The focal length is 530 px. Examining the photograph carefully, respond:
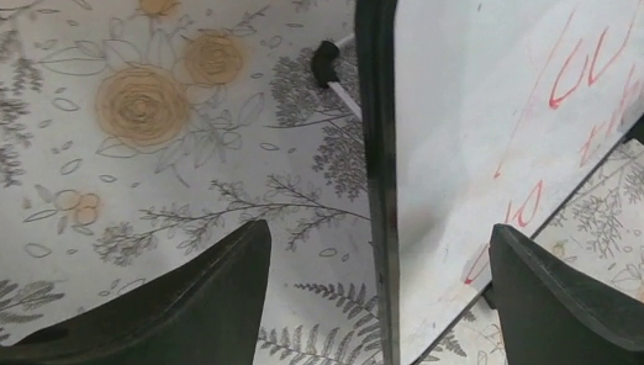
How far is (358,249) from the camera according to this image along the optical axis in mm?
266

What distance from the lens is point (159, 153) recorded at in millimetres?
249

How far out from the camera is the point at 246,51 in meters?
0.272

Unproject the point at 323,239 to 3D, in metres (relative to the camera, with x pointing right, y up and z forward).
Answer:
(0.002, -0.028, 0.262)

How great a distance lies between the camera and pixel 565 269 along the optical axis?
0.333ft

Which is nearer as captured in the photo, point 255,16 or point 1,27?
point 1,27

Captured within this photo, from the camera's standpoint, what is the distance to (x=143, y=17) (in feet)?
0.855

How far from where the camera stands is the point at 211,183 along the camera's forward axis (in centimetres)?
25.2

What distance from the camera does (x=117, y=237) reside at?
23.6 centimetres

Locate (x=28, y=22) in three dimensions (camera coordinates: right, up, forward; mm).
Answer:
(-126, 70, 246)

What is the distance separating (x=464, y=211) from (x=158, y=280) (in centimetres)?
10.0

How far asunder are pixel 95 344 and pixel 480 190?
126mm

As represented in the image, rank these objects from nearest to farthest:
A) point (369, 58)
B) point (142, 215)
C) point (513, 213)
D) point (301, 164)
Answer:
point (369, 58) < point (513, 213) < point (142, 215) < point (301, 164)

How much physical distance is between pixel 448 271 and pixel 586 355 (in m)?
0.118

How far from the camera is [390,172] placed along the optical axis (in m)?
0.117

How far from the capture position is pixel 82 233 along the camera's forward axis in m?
0.233

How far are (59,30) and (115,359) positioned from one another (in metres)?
0.221

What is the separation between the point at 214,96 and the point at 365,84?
6.97 inches

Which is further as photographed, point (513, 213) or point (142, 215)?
point (142, 215)

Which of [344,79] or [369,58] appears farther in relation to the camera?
[344,79]

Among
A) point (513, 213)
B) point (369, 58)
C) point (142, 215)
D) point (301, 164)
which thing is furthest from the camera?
point (301, 164)

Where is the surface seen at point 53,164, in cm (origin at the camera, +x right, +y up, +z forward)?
(-11.1, 0.8, 23.6)

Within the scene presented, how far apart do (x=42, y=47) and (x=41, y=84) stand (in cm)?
1.7
